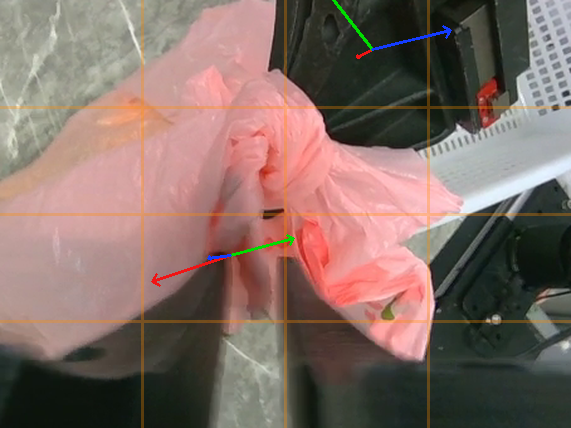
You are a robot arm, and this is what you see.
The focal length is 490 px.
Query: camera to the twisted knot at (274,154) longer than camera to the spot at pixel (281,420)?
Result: no
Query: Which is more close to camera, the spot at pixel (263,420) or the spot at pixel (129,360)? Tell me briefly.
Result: The spot at pixel (129,360).
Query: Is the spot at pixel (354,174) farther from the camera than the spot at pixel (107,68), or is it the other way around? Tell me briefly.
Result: It would be the spot at pixel (107,68).
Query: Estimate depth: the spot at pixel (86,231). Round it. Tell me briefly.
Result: 20 cm, roughly.
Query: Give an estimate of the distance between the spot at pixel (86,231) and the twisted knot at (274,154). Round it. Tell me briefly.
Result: About 10 cm apart.
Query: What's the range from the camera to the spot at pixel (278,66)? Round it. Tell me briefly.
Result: About 16 cm.
